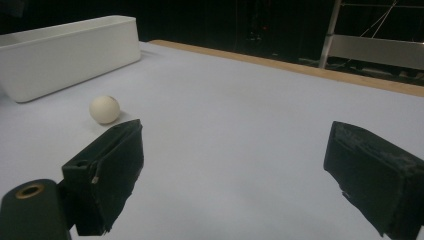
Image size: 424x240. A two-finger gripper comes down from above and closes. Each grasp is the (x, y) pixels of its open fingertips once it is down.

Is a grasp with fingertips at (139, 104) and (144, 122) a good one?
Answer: No

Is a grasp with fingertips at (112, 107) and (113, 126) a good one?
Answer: Yes

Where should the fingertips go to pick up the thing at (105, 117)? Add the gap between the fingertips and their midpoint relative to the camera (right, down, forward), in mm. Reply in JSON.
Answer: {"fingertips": [[85, 124], [129, 110]], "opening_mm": 61, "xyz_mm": [-148, -4, 311]}

